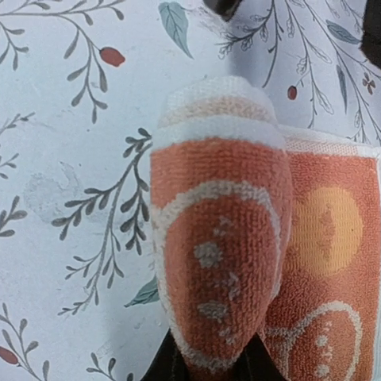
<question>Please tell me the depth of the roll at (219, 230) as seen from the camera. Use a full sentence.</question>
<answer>From the lens, the roll at (219, 230) is about 6.0 centimeters away.</answer>
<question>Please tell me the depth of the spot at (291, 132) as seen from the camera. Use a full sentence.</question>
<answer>From the lens, the spot at (291, 132) is about 11.0 centimeters away.</answer>
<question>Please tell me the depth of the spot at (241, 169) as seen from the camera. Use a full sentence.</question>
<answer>From the lens, the spot at (241, 169) is about 6.1 centimeters away.</answer>
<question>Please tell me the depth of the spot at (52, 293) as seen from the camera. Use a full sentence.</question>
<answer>From the lens, the spot at (52, 293) is about 9.0 centimeters away.</answer>
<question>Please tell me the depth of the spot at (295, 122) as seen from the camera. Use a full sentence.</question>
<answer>From the lens, the spot at (295, 122) is about 11.9 centimeters away.</answer>
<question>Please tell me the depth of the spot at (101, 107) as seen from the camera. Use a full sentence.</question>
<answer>From the lens, the spot at (101, 107) is about 9.6 centimeters away.</answer>
